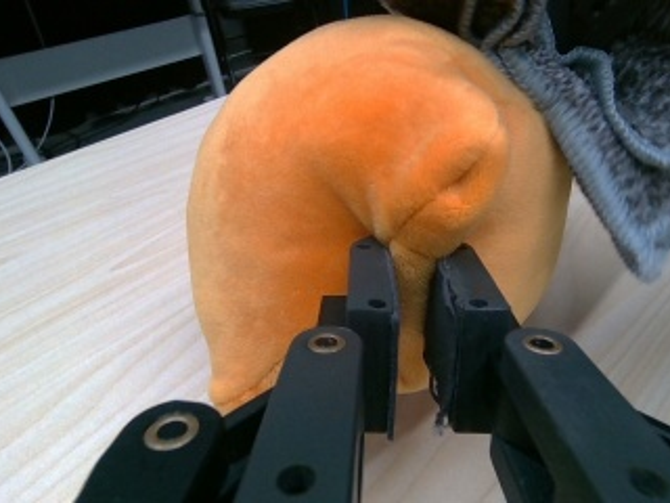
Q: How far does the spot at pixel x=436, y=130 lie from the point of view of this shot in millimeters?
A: 86 millimetres
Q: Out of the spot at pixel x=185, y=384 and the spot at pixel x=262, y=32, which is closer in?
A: the spot at pixel x=185, y=384
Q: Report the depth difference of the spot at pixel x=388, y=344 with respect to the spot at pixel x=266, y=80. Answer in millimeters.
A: -20 millimetres
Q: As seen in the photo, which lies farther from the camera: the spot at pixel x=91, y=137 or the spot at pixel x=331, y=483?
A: the spot at pixel x=91, y=137
